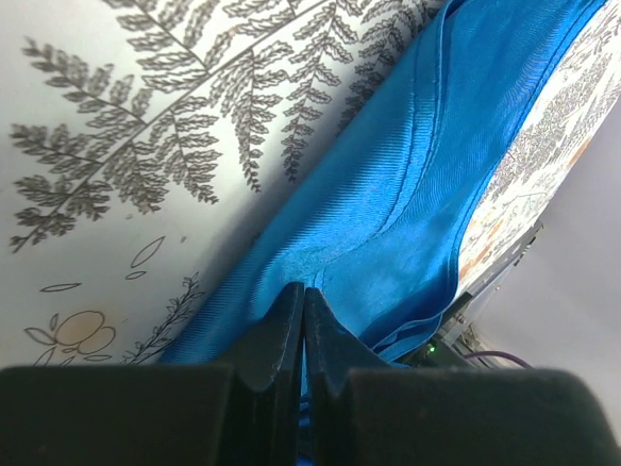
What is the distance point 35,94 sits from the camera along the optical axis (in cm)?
5.8

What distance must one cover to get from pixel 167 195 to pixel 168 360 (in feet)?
0.181

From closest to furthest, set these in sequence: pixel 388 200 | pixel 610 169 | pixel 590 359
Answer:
pixel 388 200 → pixel 610 169 → pixel 590 359

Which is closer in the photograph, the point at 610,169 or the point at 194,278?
the point at 194,278

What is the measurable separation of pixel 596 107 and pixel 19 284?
1.459 feet

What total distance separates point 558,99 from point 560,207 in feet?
1.197

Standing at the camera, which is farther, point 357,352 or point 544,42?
point 544,42

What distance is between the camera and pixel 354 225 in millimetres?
127

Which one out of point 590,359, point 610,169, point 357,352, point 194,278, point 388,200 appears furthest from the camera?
point 590,359

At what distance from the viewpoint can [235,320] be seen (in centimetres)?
11.8

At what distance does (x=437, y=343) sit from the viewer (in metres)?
0.452

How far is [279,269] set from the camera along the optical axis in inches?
4.74

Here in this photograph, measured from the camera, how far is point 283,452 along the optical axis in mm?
61

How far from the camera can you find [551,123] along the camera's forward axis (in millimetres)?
289

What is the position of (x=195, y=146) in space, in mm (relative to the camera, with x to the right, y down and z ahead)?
(-23, -17, 83)

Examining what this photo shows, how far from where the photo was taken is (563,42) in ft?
0.594

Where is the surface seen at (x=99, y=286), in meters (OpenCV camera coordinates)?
(-0.044, 0.011, 0.086)

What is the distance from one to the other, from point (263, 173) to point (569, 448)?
3.36 inches

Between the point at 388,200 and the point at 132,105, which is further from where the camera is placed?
the point at 388,200

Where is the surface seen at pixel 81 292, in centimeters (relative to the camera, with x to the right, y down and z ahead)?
(-4.7, 1.2, 8.4)

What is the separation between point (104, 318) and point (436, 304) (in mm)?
248

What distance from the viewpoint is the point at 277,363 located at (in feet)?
0.256
